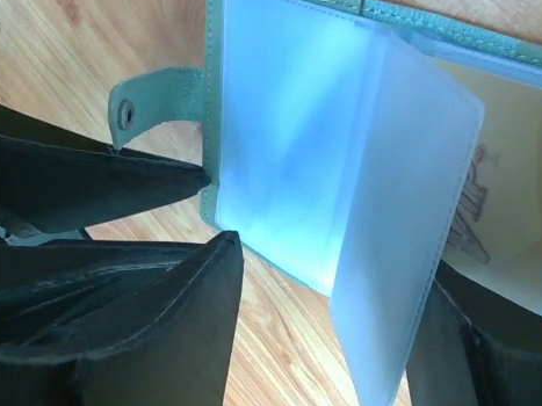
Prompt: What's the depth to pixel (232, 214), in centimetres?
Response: 19.5 cm

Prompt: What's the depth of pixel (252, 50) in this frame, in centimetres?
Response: 16.3 cm

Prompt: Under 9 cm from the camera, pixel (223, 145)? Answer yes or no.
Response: No

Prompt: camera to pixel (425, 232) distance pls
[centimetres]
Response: 10.9 cm

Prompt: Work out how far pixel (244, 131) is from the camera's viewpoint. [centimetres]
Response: 17.8 cm

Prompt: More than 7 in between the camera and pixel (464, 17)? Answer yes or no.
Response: No

